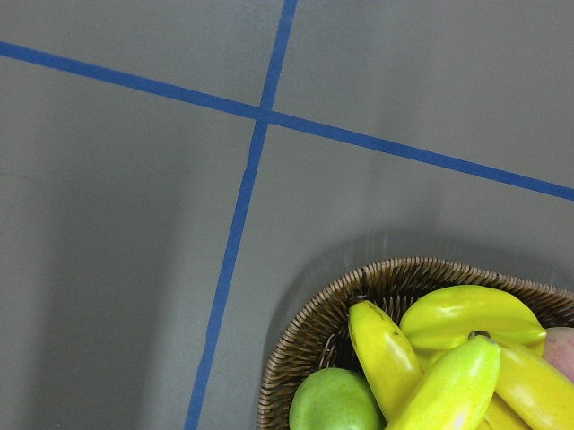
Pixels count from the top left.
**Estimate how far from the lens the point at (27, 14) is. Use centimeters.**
30.4 cm

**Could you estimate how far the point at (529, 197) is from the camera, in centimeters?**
35.5 cm

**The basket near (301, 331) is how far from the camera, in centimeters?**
30.8 cm

